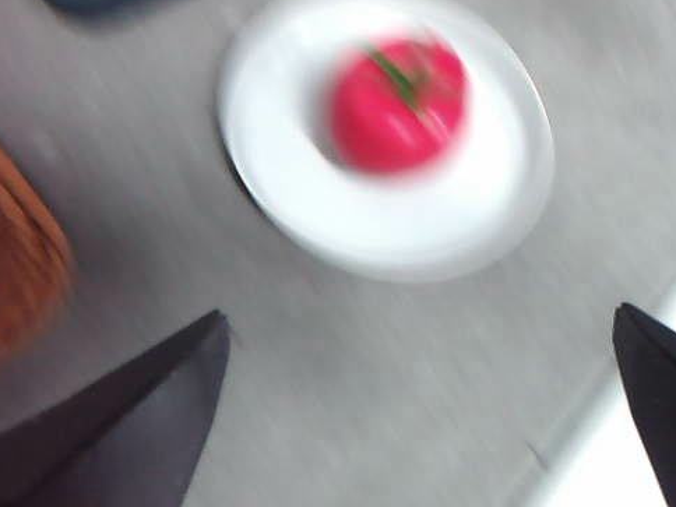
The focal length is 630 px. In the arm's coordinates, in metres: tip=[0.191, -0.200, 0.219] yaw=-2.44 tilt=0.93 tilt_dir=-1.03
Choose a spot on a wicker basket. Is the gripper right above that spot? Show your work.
Wicker basket: pixel (17, 247)
Spot straight below the gripper: (334, 461)
Error right in the picture ≈ -0.127 m
Error up in the picture ≈ 0.060 m
Picture right, in the arm's axes = (cos(yaw), sin(yaw)) = (cos(-2.44), sin(-2.44)) = (-0.764, -0.645)
Picture up, in the arm's axes = (-sin(yaw), cos(yaw)) = (0.645, -0.764)
Move = error right × picture right + error up × picture up = -0.127 × (-0.764, -0.645) + 0.060 × (0.645, -0.764) = (0.136, 0.036) m
Target = tip + move = (0.191, -0.200) + (0.136, 0.036) = (0.327, -0.164) m
Distance to move = √(0.136² + 0.036²) = 0.141 m
Lined up (within 0.02 m)? 0.141 ≥ 0.02, so no
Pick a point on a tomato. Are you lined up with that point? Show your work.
Tomato: pixel (400, 91)
Spot straight below the gripper: (334, 461)
Error right in the picture ≈ 0.016 m
Error up in the picture ≈ 0.165 m
Picture right, in the arm's axes = (cos(yaw), sin(yaw)) = (cos(-2.44), sin(-2.44)) = (-0.764, -0.645)
Picture up, in the arm's axes = (-sin(yaw), cos(yaw)) = (0.645, -0.764)
Move = error right × picture right + error up × picture up = 0.016 × (-0.764, -0.645) + 0.165 × (0.645, -0.764) = (0.094, -0.136) m
Target = tip + move = (0.191, -0.200) + (0.094, -0.136) = (0.285, -0.336) m
Distance to move = √(0.094² + (-0.136)²) = 0.165 m
Lined up (within 0.02 m)? 0.165 ≥ 0.02, so no
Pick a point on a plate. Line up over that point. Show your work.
Plate: pixel (436, 221)
Spot straight below the gripper: (334, 461)
Error right in the picture ≈ 0.047 m
Error up in the picture ≈ 0.121 m
Picture right, in the arm's axes = (cos(yaw), sin(yaw)) = (cos(-2.44), sin(-2.44)) = (-0.764, -0.645)
Picture up, in the arm's axes = (-sin(yaw), cos(yaw)) = (0.645, -0.764)
Move = error right × picture right + error up × picture up = 0.047 × (-0.764, -0.645) + 0.121 × (0.645, -0.764) = (0.042, -0.123) m
Target = tip + move = (0.191, -0.200) + (0.042, -0.123) = (0.233, -0.323) m
Distance to move = √(0.042² + (-0.123)²) = 0.130 m
Lined up to begin with (within 0.02 m)? 0.130 ≥ 0.02, so no
